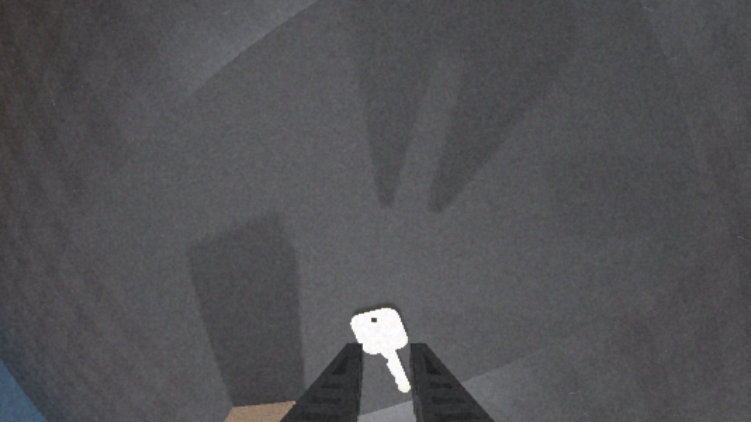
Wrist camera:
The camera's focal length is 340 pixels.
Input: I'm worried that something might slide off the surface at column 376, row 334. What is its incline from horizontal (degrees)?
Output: 0
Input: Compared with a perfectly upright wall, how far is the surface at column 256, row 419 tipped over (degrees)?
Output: 0
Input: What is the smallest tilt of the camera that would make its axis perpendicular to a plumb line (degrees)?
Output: 75
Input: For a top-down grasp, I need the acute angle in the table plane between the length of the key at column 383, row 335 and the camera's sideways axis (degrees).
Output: 71
